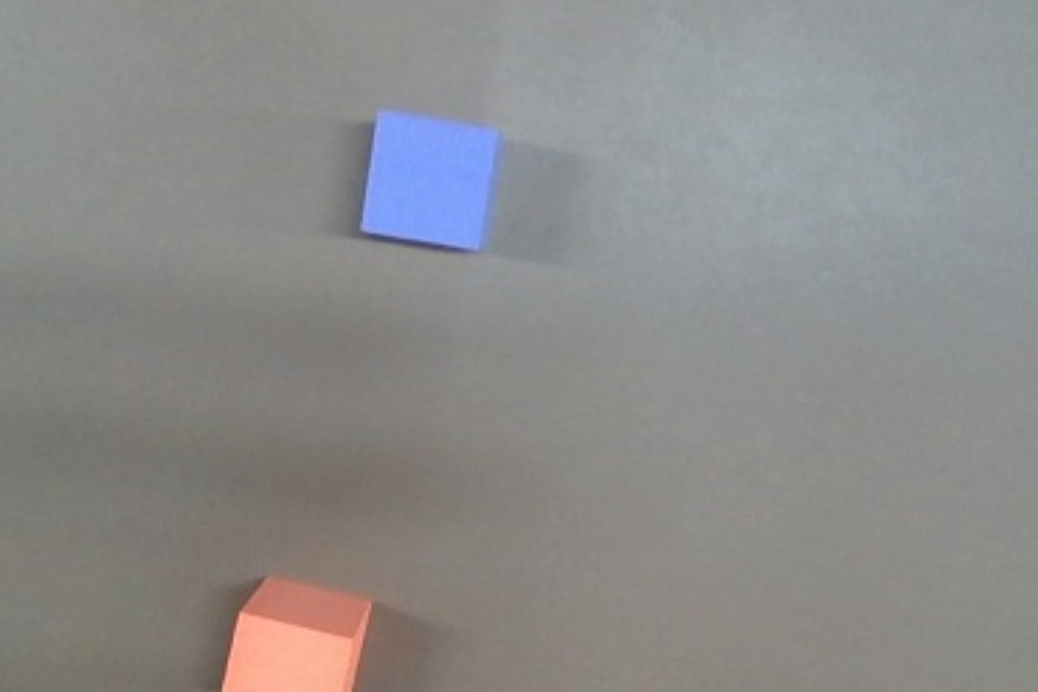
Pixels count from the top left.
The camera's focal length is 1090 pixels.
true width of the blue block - 0.06 m
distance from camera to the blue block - 0.53 m
